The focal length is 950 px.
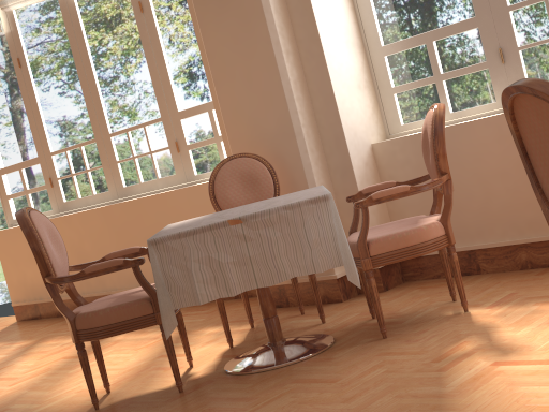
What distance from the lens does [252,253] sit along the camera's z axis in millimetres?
3914

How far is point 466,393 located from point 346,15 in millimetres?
2808

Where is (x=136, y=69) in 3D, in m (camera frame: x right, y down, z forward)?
(-0.98, -0.97, 6.82)

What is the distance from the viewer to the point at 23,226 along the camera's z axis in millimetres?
4168

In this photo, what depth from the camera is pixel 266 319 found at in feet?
14.1

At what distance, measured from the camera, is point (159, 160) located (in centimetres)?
687

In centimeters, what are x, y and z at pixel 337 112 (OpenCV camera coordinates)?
(34, -51, 514)

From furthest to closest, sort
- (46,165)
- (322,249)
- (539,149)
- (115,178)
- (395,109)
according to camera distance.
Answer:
(46,165) → (115,178) → (395,109) → (322,249) → (539,149)

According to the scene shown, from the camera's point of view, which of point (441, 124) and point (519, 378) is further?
point (441, 124)

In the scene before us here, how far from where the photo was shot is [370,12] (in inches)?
207

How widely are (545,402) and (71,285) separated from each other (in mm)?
2442

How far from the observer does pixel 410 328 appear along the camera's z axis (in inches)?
164

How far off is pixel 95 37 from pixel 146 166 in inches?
40.7

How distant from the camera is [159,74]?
6.66 meters

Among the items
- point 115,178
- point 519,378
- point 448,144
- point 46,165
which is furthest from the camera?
point 46,165

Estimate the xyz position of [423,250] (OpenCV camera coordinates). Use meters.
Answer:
(0.64, 0.19, 4.07)

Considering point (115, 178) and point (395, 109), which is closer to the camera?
point (395, 109)

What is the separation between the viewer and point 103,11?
6.94 meters

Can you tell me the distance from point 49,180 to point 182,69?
1975mm

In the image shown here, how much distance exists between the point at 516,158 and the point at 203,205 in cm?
243

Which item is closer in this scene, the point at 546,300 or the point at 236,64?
the point at 546,300

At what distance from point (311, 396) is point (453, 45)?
7.43ft

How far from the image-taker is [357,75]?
5282mm
